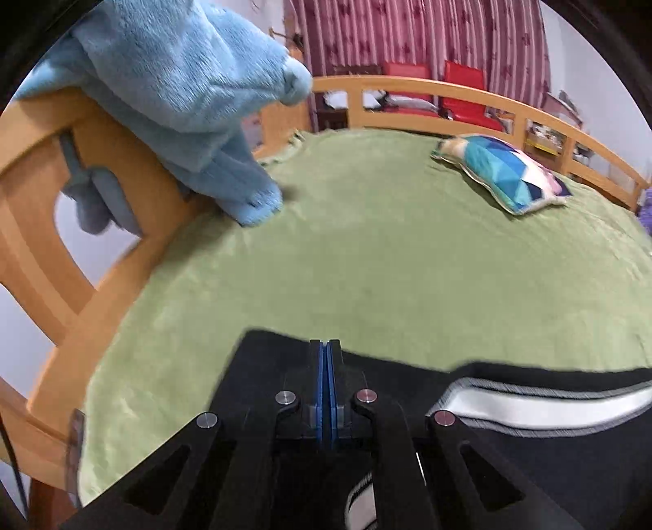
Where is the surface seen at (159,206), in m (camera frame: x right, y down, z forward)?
(-0.297, -0.141, 0.372)

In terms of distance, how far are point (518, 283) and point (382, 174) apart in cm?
40.9

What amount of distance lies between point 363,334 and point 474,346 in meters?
0.129

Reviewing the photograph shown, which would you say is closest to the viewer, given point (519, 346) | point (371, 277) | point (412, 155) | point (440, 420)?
point (440, 420)

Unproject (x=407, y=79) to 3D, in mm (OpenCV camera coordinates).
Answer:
(299, -714, 622)

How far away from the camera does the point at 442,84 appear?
59.2 cm

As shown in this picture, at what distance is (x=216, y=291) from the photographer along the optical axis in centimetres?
32.9

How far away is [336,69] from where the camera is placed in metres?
1.536

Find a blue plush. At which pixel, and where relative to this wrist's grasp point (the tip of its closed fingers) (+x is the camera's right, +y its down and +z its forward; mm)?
[183, 94], offset (-154, -245, 57)

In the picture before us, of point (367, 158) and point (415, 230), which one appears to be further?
point (367, 158)

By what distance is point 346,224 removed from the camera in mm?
419

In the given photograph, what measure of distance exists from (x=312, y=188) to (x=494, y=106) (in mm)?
775

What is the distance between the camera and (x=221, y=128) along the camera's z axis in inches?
11.04

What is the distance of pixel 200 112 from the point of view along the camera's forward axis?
221mm

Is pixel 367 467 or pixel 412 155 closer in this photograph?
pixel 367 467

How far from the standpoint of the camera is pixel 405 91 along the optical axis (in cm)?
66.1

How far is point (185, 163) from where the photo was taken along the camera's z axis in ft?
1.043

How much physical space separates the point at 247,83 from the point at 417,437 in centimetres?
39.1
